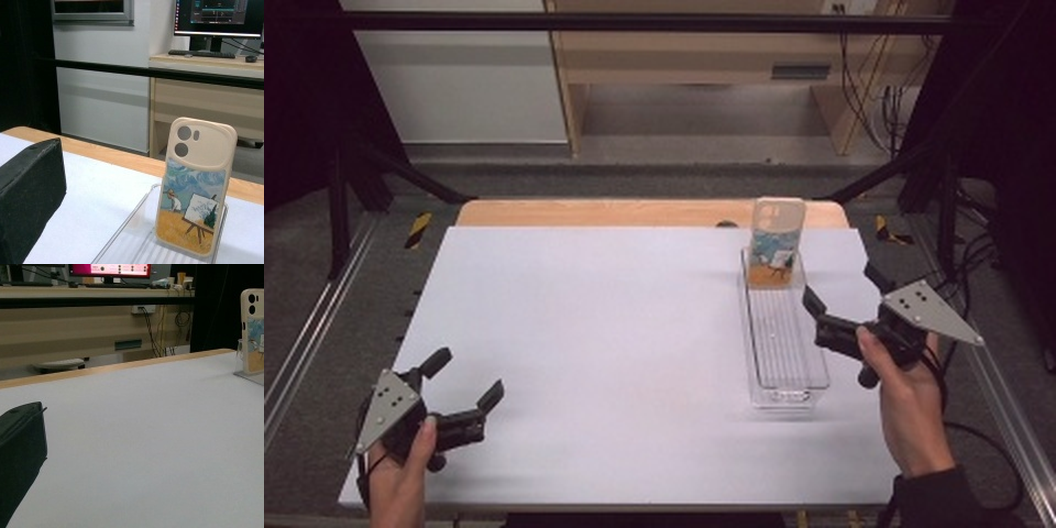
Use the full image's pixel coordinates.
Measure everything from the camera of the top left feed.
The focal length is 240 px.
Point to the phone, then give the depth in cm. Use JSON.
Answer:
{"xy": [193, 200], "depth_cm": 28.8}

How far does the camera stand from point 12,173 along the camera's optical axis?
0.231 ft

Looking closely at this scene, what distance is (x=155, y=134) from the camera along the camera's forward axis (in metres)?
1.725

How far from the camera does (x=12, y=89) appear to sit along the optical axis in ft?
5.283

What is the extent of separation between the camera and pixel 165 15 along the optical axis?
1579 mm

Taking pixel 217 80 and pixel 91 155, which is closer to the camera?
pixel 91 155

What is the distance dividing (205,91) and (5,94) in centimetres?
125.0

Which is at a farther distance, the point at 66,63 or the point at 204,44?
the point at 204,44

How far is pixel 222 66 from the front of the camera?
1.290m

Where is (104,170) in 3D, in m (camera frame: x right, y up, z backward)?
(-0.055, -0.079, -0.490)

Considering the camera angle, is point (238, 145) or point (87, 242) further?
point (238, 145)

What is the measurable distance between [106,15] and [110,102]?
564mm

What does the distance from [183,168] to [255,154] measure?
1.824m

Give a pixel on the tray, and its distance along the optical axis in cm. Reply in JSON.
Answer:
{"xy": [133, 242], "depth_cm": 32.3}

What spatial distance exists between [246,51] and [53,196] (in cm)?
230.1

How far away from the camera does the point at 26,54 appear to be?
4.905ft

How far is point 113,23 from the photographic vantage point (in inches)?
58.67

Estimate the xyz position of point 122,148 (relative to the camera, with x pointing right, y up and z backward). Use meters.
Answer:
(-0.065, -0.121, -1.826)

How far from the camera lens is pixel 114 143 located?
184.9cm
